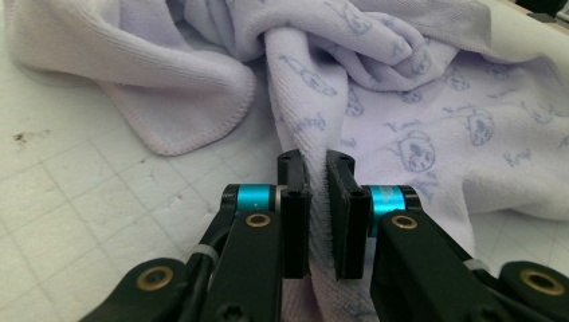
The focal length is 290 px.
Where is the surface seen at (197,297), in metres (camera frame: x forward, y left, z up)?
(0.056, 0.017, -0.026)

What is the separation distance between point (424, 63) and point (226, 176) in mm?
150

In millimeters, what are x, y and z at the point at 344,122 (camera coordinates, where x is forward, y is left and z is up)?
(172, -35, 23)

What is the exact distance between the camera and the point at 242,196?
8.7 centimetres

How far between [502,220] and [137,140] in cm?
19.1

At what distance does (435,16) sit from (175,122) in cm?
19.4

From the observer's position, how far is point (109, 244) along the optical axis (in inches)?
4.25

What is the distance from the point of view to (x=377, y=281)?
7.7 centimetres

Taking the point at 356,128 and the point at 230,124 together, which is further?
the point at 356,128

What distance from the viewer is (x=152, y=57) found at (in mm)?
119

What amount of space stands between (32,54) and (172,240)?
11.7cm

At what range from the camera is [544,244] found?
14.9cm

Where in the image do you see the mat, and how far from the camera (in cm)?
[87, 201], 11.6 cm

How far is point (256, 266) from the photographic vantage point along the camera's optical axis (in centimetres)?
5.7

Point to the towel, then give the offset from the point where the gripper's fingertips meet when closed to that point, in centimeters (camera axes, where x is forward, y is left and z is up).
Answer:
(403, 114), offset (7.5, -6.7, 3.7)

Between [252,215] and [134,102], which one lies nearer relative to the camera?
[252,215]

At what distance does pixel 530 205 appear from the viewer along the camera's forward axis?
0.16 metres

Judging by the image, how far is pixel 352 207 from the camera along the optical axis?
0.08m
